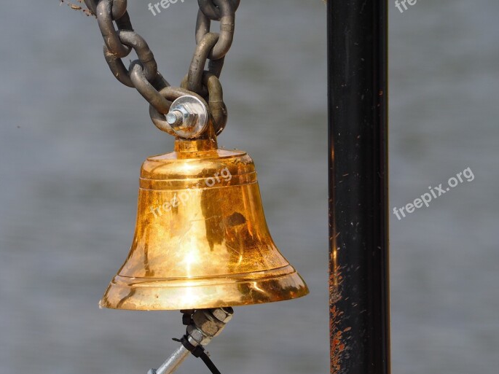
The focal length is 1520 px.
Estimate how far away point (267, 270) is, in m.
1.110
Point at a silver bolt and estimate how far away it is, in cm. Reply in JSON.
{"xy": [194, 337], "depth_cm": 111.3}
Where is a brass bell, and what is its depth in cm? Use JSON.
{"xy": [200, 236], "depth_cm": 111.0}
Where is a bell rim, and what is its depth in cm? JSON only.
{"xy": [204, 291], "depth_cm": 107.7}
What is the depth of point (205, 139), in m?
1.096
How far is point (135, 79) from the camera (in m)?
1.056
